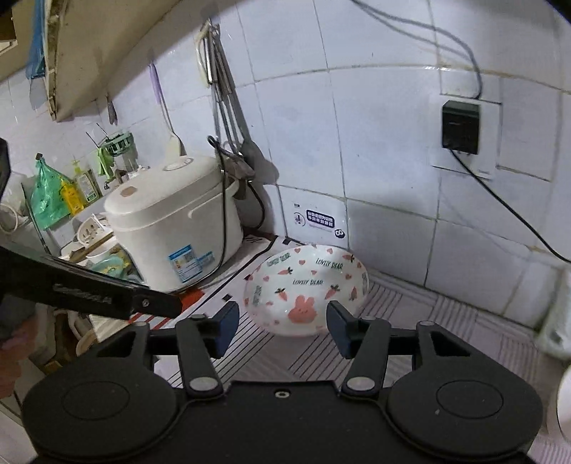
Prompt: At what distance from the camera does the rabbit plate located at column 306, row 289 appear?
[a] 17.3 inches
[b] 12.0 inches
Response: a

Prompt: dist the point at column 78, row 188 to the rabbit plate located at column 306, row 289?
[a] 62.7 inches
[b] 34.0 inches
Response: a

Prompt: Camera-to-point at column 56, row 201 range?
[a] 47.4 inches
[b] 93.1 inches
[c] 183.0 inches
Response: a

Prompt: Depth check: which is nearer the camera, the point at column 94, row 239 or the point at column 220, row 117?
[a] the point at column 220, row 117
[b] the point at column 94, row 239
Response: a

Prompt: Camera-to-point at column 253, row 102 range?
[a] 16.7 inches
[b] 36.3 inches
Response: a

